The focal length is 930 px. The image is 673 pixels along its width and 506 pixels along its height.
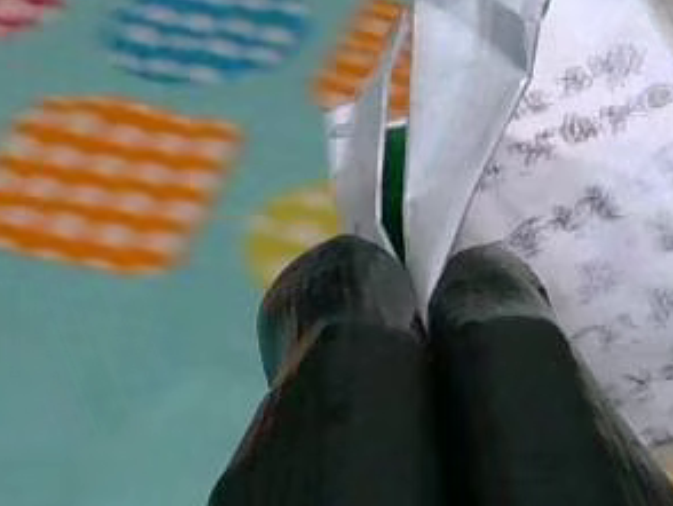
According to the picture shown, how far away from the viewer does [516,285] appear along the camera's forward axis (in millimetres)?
88

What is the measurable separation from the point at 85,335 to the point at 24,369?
0.110ft

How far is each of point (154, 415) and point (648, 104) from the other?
1.119ft

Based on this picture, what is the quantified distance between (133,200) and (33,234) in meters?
0.058

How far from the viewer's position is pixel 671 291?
116 millimetres

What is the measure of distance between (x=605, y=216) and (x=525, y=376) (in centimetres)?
5.2

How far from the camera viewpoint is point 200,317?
47.0cm

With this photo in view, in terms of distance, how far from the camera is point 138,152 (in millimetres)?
557

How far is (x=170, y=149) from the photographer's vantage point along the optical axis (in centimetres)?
56.0

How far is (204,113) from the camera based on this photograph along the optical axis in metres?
0.585

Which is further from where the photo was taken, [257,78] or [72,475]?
[257,78]

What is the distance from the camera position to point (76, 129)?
22.39 inches

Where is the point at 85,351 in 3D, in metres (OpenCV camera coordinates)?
(-0.121, 0.048, 0.450)

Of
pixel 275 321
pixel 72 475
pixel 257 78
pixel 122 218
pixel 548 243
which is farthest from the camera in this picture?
pixel 257 78

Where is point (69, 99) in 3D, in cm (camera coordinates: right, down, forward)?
(-16.8, -9.6, 58.8)

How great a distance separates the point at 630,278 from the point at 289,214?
41.6 centimetres

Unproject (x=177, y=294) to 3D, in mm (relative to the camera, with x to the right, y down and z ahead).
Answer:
(-82, 21, 480)

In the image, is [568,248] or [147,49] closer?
[568,248]

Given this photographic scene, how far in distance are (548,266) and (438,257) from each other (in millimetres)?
28

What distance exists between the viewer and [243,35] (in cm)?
64.3

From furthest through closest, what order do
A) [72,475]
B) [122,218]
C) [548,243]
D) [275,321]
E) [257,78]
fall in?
1. [257,78]
2. [122,218]
3. [72,475]
4. [548,243]
5. [275,321]

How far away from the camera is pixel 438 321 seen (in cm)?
8.3

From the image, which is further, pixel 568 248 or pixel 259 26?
pixel 259 26
